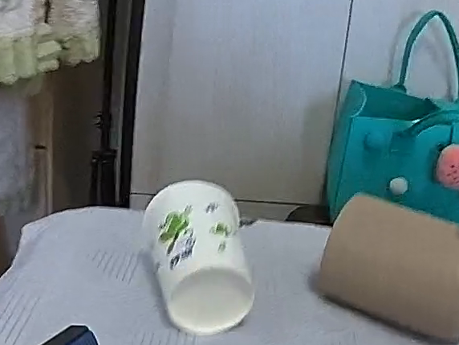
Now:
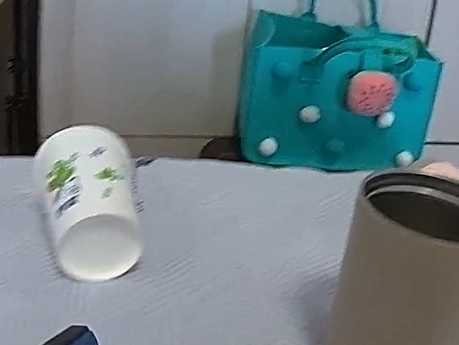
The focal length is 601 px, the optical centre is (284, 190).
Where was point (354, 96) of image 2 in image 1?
[442, 168]
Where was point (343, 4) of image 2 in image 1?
[433, 77]
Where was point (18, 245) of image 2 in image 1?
[124, 293]
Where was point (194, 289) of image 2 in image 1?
out of view
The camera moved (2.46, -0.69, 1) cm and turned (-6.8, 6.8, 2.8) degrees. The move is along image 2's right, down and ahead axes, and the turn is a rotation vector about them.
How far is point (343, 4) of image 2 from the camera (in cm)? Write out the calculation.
Same point in image 1: (433, 77)
Lens distortion: too large to triangulate
Depth by eye ~ 100.3 cm
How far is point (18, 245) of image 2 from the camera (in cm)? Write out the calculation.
Same point in image 1: (124, 293)
Lens distortion: too large to triangulate
Depth by eye ~ 35.8 cm
